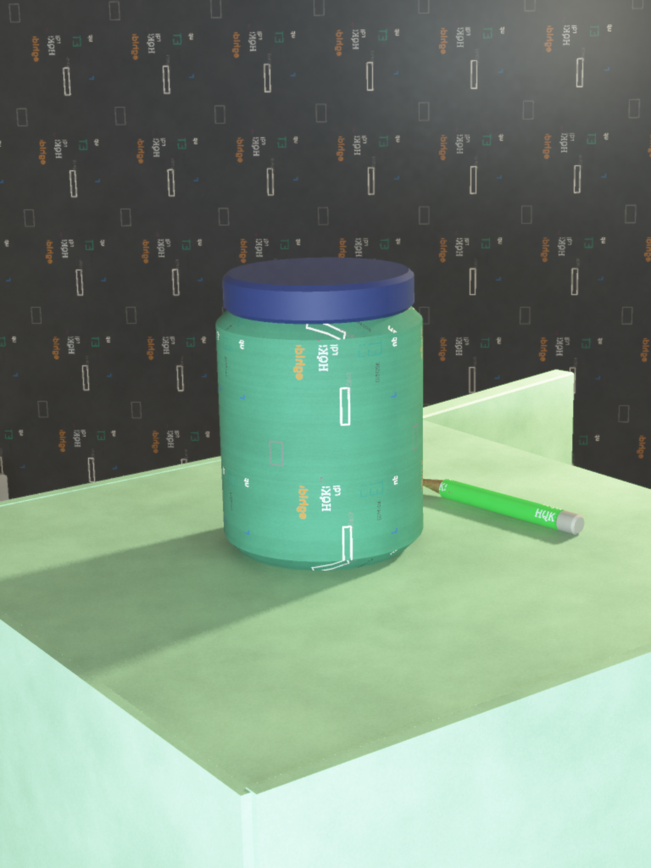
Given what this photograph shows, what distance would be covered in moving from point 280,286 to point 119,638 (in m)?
0.145

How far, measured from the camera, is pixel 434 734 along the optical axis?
454mm

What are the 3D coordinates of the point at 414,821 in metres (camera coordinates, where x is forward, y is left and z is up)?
(0.457, -0.027, -0.120)

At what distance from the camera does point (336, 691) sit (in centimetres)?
48.3

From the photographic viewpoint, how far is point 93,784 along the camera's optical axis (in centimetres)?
50.3

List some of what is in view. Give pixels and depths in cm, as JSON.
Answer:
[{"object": "jar", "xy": [320, 411], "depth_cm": 56.9}]

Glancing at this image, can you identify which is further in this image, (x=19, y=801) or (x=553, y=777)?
(x=19, y=801)

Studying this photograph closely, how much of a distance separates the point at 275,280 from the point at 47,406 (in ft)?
8.681

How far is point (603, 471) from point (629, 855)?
2.584 meters

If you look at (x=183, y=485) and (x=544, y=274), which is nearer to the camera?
(x=183, y=485)

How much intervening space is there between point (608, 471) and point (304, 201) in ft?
2.746

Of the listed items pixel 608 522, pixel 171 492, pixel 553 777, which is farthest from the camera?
pixel 171 492

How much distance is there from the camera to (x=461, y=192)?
2.946 metres

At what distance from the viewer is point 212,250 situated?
9.944 ft

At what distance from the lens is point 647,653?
0.507m

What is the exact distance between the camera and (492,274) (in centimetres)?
298.2

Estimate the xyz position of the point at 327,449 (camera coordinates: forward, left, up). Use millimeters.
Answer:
(573, -1, -6)

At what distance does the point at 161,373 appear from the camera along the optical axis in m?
3.112
